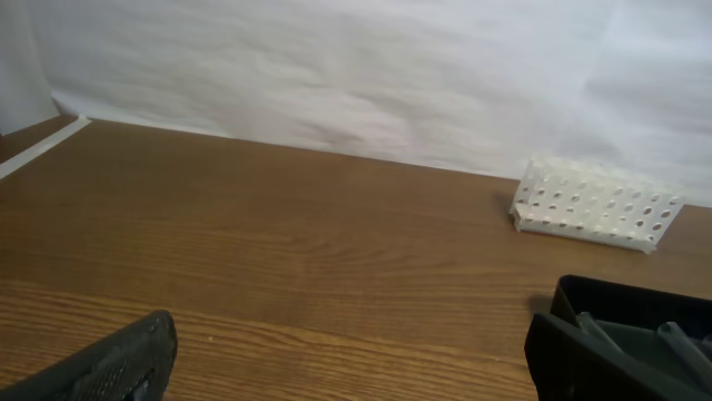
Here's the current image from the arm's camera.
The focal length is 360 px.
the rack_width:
9.6 cm
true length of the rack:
19.4 cm
